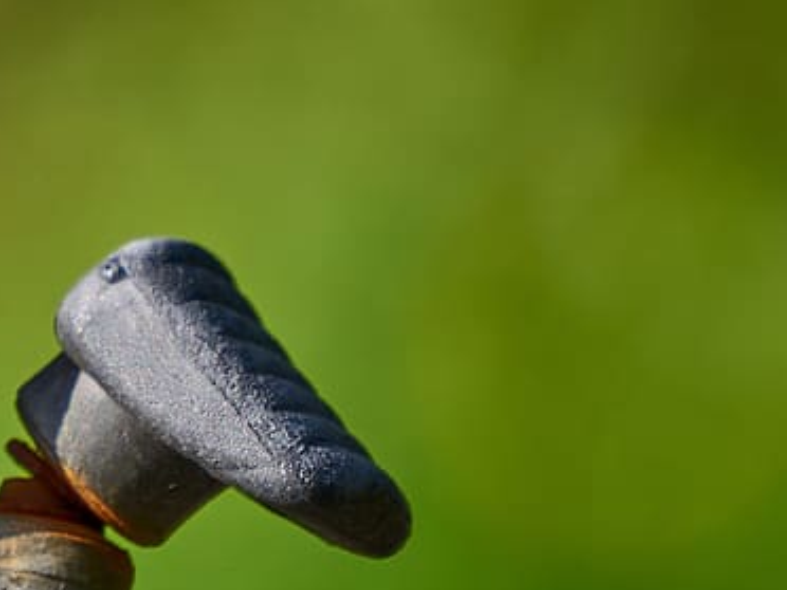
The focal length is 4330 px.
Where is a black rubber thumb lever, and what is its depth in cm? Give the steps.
Pixel: (195, 409)
Opposite edges: (60, 320), (403, 540)
Size in pixels = sqrt((403 - 60)^2 + (540 - 320)^2) = 407 px
True size: about 2.0 cm
Depth = focal length * true size / size in pixels = 4330 * 2.0 / 407 = 21.3 cm
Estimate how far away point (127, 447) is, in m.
0.22
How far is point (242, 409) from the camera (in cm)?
20.7
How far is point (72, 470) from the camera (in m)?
0.22
